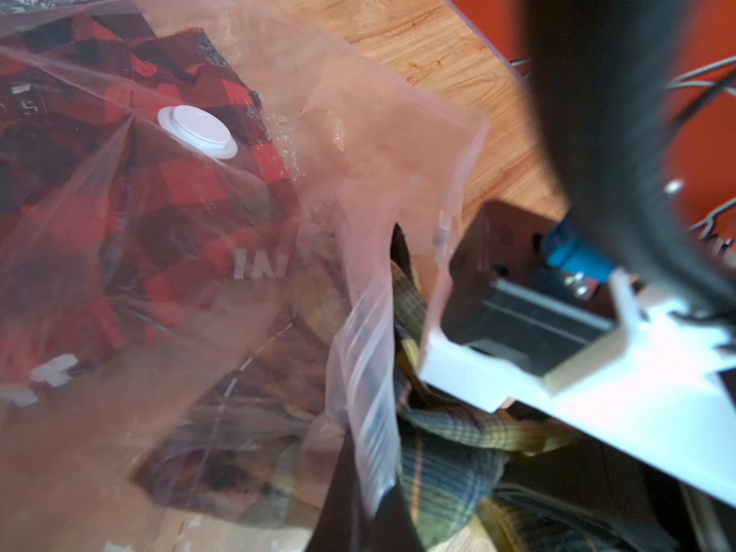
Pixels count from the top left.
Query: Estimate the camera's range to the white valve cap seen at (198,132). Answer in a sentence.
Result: That's 236 millimetres.
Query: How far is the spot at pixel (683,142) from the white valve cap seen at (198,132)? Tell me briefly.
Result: Approximately 603 millimetres.
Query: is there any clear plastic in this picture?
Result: yes, a see-through bag
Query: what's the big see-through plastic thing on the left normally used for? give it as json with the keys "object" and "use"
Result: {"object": "plastic storage bag", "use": "storing and protecting clothes"}
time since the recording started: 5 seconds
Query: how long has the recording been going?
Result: it's been going for 5 seconds.
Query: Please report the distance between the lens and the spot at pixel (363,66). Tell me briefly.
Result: About 374 millimetres.
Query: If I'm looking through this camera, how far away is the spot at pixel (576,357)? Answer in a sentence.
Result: I'd say 83 millimetres.
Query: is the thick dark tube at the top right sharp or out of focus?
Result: blurry, out of focus
